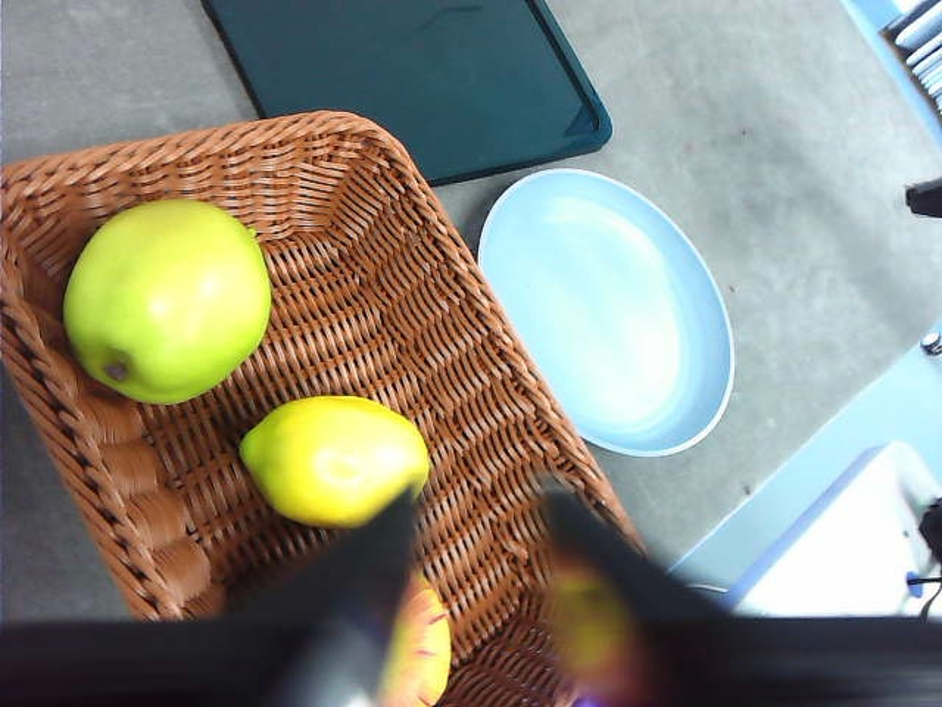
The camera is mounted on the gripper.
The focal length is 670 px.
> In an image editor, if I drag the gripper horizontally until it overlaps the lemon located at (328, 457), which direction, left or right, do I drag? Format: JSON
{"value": "left"}
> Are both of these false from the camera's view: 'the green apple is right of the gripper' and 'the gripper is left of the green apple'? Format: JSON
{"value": "yes"}
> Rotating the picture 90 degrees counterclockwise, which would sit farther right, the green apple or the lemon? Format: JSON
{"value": "the lemon"}
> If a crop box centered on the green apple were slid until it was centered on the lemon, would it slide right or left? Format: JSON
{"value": "right"}
